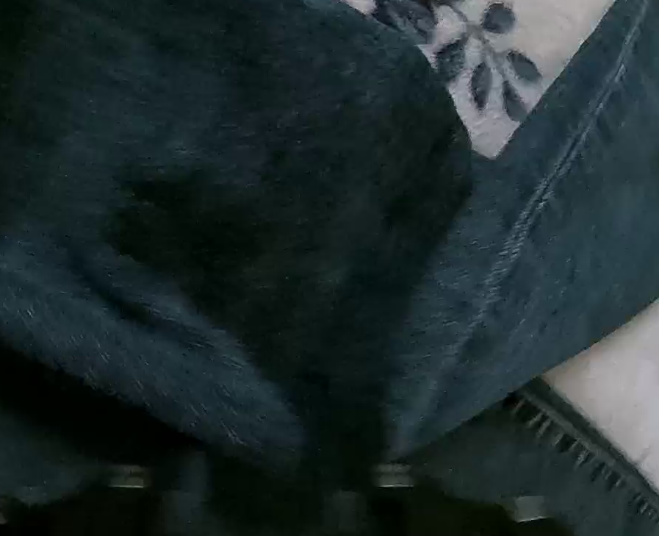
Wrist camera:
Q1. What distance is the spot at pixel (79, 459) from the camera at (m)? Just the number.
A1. 0.099

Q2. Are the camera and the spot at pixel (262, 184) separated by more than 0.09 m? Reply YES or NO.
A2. YES

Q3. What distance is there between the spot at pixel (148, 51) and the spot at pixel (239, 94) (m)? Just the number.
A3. 0.028

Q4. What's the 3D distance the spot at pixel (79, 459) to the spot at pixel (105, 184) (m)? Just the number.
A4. 0.074

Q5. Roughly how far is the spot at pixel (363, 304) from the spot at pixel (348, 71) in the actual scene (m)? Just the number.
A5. 0.065

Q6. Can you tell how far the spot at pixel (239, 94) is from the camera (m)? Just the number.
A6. 0.114

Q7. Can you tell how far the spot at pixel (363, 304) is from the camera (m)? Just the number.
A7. 0.127

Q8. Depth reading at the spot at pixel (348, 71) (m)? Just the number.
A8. 0.119

